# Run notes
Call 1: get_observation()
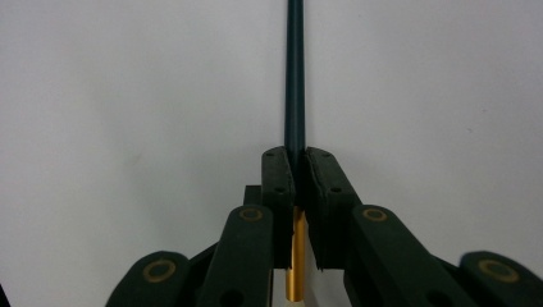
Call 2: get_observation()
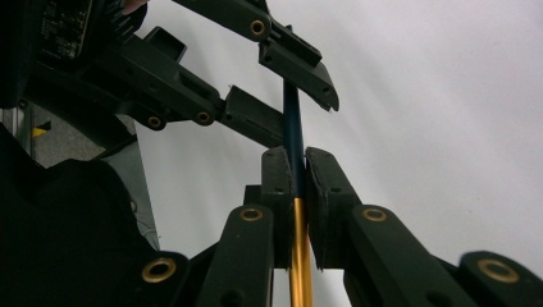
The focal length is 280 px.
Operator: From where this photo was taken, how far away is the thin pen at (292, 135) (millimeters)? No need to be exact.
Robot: It's about 97 mm away.
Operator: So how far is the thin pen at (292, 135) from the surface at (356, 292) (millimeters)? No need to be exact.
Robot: It's about 52 mm.
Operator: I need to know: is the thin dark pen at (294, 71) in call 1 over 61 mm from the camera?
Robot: Yes
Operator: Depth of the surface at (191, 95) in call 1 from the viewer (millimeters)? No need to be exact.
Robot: Roughly 112 mm from the viewpoint.
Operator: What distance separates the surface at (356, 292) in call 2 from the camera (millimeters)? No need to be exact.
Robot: It's 66 mm away.
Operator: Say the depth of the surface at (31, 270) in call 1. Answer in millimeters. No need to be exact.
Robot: The camera is 111 mm from the surface at (31, 270) in call 1.
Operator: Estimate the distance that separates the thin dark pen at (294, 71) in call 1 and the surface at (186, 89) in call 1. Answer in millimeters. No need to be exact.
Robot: It comes to 44 mm.
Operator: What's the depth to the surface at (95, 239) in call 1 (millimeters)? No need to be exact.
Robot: The surface at (95, 239) in call 1 sits about 111 mm away.
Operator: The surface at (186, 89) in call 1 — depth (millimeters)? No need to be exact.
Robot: Its depth is about 112 mm.
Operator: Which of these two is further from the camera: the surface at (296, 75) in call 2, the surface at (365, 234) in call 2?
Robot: I'd go with the surface at (296, 75) in call 2.
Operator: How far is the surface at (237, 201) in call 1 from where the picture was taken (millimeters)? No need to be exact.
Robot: 110 mm, roughly.
